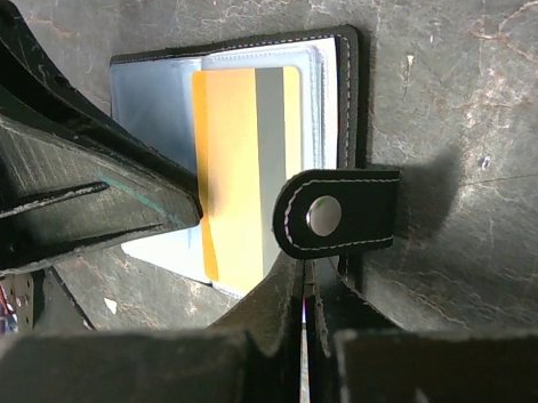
Operator: Tell me which way, left or right, the TCP should go for the orange card at (226, 172).
Robot: Left
Operator: What's the distance to the orange card at (226, 172) from the camera position?
Robot: 0.171 metres
